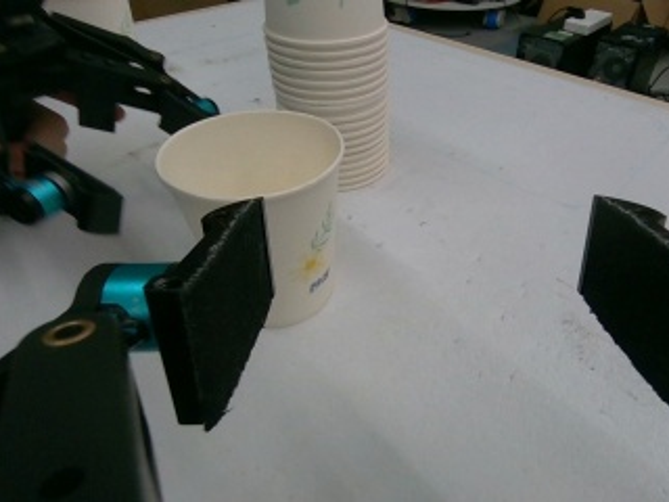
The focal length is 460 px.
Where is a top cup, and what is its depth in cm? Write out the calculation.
Location: (339, 21)
Endpoints: (266, 20), (383, 20)
Span in pixels = 383 − 266 = 117 px
Physical span ≈ 6.4 cm
Distance from the camera = focal length × physical span ÷ span in pixels = 460 × 6.4 ÷ 117 = 25.2 cm
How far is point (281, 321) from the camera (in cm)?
21.2
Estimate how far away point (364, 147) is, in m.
0.288
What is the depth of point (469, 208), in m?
0.288
